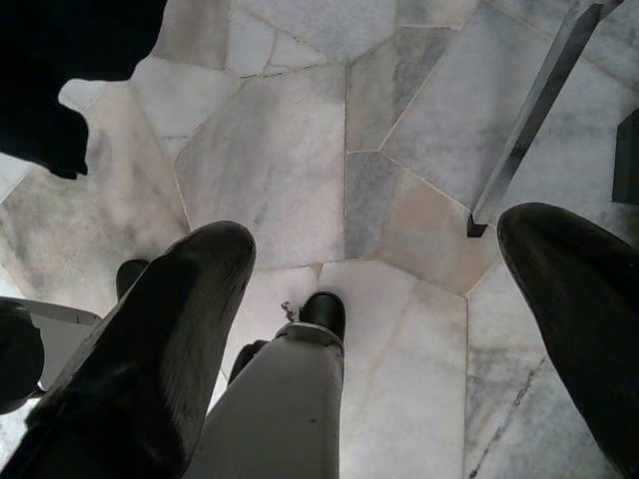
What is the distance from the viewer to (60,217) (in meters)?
0.667

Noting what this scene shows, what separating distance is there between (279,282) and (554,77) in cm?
46.4

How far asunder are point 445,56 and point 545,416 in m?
0.587

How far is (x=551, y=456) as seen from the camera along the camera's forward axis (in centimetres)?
63.4

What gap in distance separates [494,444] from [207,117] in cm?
69.6

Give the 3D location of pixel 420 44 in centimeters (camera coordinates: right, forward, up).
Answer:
(16.2, 64.1, 29.6)

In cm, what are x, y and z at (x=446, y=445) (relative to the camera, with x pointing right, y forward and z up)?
(20.4, 64.1, -34.0)

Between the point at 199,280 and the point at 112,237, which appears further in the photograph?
the point at 112,237

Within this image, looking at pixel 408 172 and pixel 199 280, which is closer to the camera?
pixel 199 280

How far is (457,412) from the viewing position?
2.092 feet

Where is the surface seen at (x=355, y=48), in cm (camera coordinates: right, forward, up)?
(6.0, 64.8, 29.3)

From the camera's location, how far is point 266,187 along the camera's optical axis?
0.656 metres

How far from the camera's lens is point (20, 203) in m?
0.669

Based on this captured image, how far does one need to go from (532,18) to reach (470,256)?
38.2 cm

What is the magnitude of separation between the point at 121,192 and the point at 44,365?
34.5 cm

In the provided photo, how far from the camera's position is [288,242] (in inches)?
25.73

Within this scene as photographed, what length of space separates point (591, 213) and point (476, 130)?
0.719 feet

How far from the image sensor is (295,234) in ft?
2.142

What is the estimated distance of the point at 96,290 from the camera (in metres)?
0.667

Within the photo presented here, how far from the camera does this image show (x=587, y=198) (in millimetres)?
627
